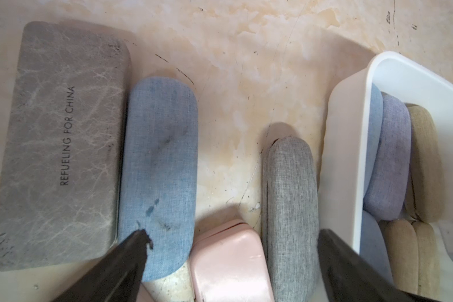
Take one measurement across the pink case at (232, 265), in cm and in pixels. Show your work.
Actual size ≈ 7.0 cm
Endpoints: (190, 273), (265, 260)
Apparent size = √((265 - 190)² + (273 - 260)²) = 76 px
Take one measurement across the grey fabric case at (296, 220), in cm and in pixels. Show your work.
Actual size ≈ 5.9 cm
Endpoints: (262, 221), (318, 220)
Apparent size = √((318 - 262)² + (221 - 220)²) = 56 px
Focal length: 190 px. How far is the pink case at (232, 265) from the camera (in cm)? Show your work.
Distance from the camera = focal length × actual size / apparent size = 190 × 7.0 / 76 = 17.5 cm
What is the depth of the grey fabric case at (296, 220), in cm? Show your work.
Distance from the camera = focal length × actual size / apparent size = 190 × 5.9 / 56 = 20.0 cm
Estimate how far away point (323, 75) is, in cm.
27.1
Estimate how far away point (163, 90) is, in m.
0.165
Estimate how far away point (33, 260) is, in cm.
12.4
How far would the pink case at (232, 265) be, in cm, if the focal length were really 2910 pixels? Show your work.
Distance from the camera = focal length × actual size / apparent size = 2910 × 7.0 / 76 = 268.0 cm
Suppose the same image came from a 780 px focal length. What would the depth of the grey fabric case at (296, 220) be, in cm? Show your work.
Distance from the camera = focal length × actual size / apparent size = 780 × 5.9 / 56 = 82.2 cm
